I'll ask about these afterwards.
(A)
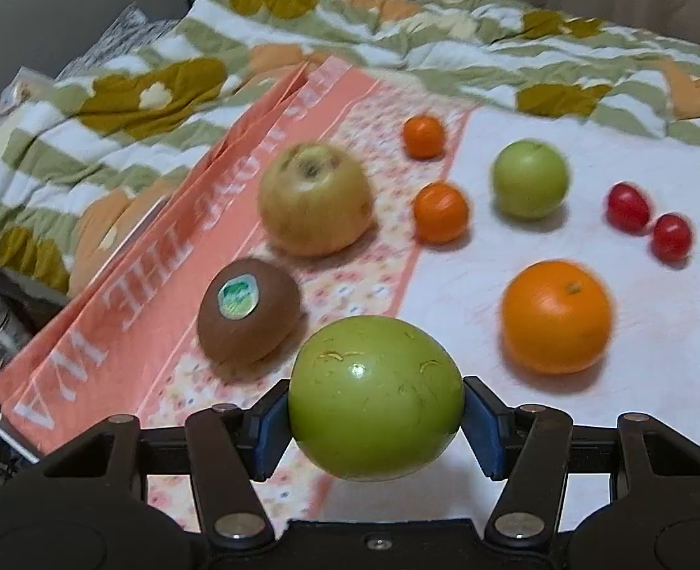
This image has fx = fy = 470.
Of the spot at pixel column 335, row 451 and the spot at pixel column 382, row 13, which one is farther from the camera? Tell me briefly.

the spot at pixel column 382, row 13

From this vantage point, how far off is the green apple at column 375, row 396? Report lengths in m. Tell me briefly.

Somewhere near 0.121 m.

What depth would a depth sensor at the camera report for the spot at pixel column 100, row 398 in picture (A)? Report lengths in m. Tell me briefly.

About 0.231 m.

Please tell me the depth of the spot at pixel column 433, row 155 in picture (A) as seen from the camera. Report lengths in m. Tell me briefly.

Close to 0.351 m.

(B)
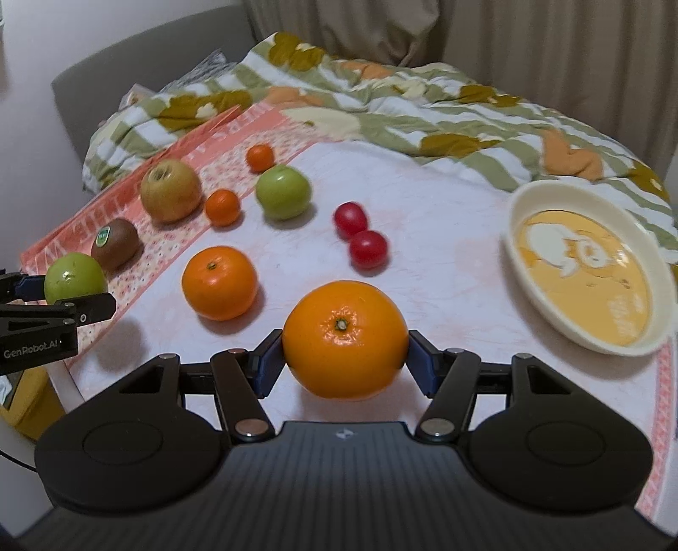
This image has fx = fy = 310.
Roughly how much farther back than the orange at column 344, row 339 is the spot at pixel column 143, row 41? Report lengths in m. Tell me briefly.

About 0.778 m further away.

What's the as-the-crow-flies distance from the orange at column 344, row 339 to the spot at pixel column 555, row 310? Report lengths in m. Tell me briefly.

Straight line: 0.154 m.

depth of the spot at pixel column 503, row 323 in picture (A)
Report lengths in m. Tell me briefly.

The camera is 0.215 m from the spot at pixel column 503, row 323 in picture (A).

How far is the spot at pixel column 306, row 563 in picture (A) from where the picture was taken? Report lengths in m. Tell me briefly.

Maybe 0.056 m.

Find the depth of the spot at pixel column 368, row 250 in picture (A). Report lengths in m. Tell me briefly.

The spot at pixel column 368, row 250 in picture (A) sits about 0.296 m away.

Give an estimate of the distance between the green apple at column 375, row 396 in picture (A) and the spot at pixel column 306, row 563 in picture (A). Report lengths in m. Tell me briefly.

About 0.067 m.

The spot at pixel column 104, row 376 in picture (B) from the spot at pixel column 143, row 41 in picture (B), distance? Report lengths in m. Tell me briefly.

Straight line: 1.397 m.

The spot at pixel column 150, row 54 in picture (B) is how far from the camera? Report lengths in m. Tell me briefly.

Approximately 0.948 m.

